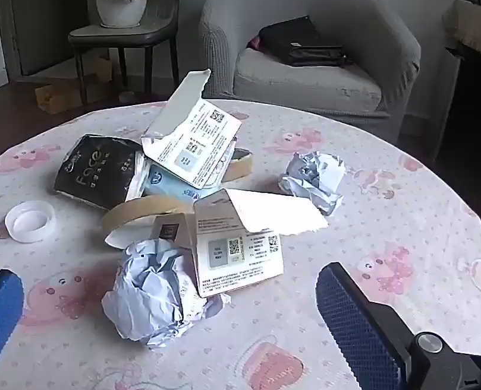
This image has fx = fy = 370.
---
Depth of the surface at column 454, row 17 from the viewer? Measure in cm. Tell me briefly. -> About 128.5 centimeters.
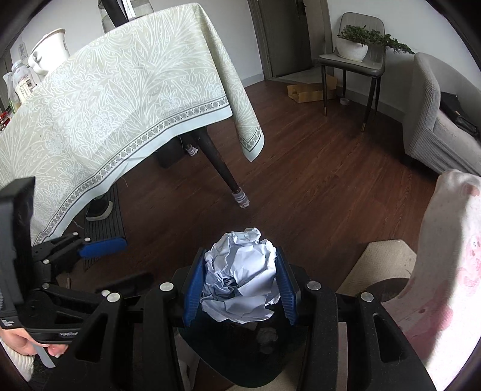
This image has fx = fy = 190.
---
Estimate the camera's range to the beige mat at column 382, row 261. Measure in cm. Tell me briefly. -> 47.3 centimeters.
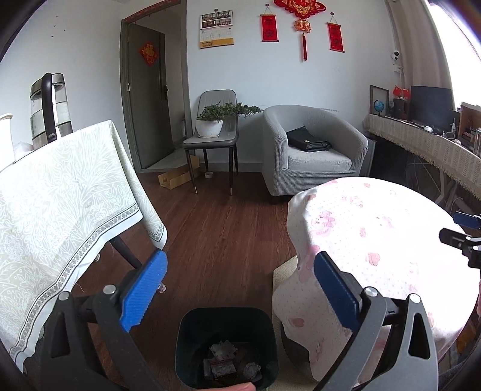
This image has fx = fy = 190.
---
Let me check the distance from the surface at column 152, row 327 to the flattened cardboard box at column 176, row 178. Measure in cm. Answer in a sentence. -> They're about 129.0 centimeters apart.
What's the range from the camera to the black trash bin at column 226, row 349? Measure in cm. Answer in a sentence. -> It's 48.2 centimeters away.
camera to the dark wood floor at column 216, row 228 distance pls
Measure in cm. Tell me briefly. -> Looks like 111.5 centimeters.
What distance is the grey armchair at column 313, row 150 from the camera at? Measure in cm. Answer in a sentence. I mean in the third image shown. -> It's roughly 120.6 centimeters from the lens.
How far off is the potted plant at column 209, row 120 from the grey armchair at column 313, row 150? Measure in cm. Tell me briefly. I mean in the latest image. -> Around 77.4 centimeters.
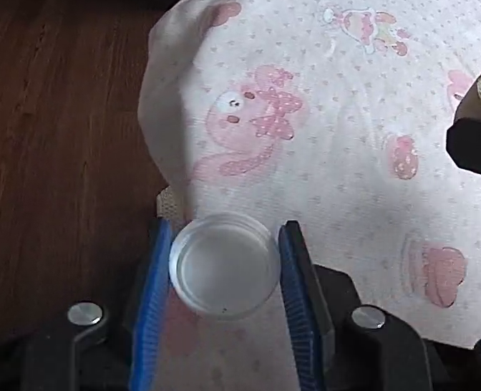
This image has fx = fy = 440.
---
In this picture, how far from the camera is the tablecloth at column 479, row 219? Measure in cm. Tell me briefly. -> Roughly 19.2 centimeters.
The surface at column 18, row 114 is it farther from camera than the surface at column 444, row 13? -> yes
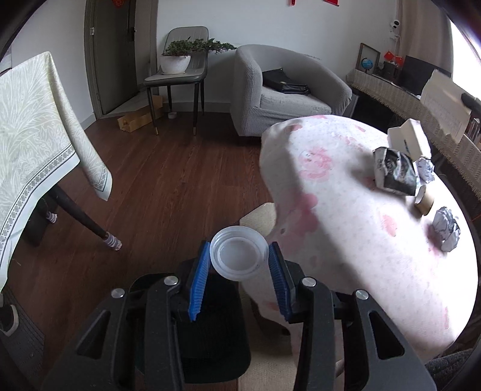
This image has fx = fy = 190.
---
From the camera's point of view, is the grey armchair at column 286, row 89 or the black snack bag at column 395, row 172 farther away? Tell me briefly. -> Looks like the grey armchair.
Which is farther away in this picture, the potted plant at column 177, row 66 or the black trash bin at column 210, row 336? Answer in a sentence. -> That would be the potted plant.
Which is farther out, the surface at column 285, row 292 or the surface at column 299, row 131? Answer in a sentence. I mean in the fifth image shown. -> The surface at column 299, row 131 is deeper.
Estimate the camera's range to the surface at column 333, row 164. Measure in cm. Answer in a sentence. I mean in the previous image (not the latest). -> I'd estimate 19.9 centimeters.
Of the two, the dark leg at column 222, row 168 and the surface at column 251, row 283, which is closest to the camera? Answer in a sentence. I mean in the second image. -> That would be the surface at column 251, row 283.
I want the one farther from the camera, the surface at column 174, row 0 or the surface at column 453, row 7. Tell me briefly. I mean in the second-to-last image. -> the surface at column 174, row 0
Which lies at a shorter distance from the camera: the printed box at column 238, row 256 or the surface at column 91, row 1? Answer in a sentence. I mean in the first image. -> The printed box at column 238, row 256 is nearer.
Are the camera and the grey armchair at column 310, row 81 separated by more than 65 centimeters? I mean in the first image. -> yes
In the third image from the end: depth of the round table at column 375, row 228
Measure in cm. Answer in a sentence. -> I'd estimate 27.2 centimeters.
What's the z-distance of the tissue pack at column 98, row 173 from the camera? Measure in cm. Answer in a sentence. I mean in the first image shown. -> That's 26.1 centimeters.
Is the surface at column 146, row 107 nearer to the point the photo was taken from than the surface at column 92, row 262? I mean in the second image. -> yes
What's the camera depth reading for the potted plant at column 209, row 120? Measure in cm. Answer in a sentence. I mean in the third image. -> Its depth is about 126.6 centimeters.
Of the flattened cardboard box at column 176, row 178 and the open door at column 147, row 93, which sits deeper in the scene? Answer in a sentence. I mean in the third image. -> The open door is the farther one.
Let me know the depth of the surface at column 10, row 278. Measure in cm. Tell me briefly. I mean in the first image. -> About 8.6 centimeters.
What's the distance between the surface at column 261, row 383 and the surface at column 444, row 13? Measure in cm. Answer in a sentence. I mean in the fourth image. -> I get 30.1 centimeters.
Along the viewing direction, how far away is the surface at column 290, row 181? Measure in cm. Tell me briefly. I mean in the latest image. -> 18.5 centimeters or so.
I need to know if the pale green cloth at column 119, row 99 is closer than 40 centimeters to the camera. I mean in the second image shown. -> yes
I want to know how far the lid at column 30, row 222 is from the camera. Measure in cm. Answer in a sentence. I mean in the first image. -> It's about 24.3 centimeters away.
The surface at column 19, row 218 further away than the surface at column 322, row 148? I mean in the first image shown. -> no
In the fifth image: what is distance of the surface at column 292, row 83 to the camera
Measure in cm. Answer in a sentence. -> It's 103.0 centimeters away.
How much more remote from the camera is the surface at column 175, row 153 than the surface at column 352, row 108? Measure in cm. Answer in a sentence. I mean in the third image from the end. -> That's about 128.5 centimeters.
